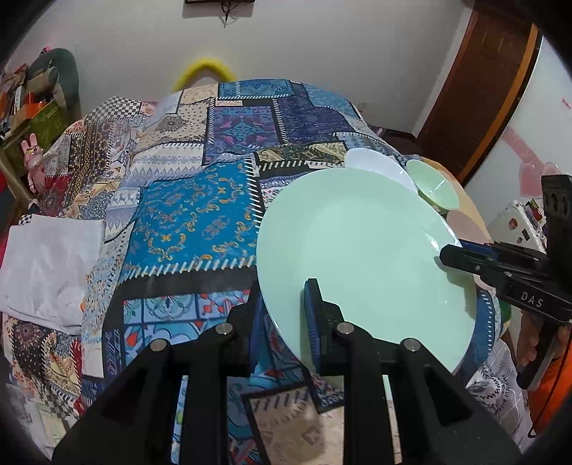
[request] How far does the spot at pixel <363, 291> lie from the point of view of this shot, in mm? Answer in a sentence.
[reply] Along the camera's viewing axis, the spot at pixel <363, 291> is 133 millimeters out.
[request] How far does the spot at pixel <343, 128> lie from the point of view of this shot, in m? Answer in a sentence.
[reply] The spot at pixel <343, 128> has a depth from the camera of 0.557 meters.
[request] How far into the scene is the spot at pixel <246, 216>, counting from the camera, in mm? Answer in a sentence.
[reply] From the viewpoint of this photo, the spot at pixel <246, 216> is 296 millimeters away.
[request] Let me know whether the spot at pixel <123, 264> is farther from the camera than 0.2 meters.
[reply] Yep.
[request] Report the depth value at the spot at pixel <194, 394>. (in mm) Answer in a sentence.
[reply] Measured from the camera, the spot at pixel <194, 394> is 43 millimeters away.
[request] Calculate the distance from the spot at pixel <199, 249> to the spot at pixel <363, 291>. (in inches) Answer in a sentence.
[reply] The straight-line distance between the spot at pixel <199, 249> and the spot at pixel <363, 291> is 7.7 inches.
